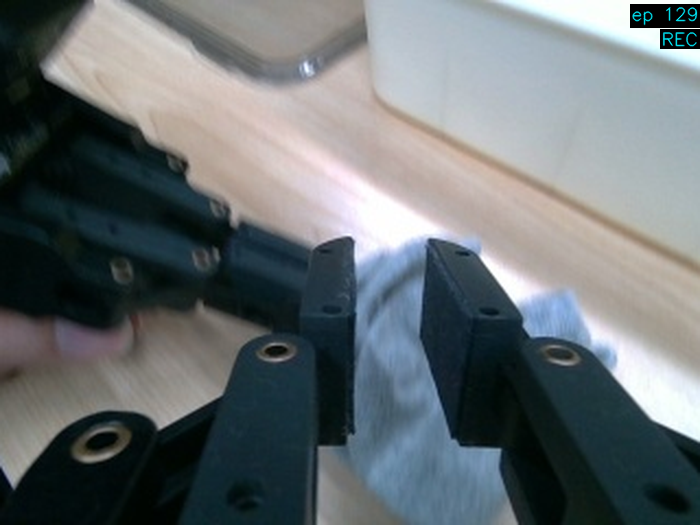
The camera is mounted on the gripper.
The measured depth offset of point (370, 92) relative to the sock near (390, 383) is 12.2 cm.
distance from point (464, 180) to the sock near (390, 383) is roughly 11.7 cm
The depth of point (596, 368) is 6.3 cm.
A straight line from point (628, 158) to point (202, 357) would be 16.8 cm long.
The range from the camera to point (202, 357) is 17.6 cm.
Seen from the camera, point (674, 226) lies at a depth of 17.2 cm.
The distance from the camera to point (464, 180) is 21.5 cm.
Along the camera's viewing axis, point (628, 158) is 16.6 cm out.
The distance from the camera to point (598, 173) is 17.9 cm.
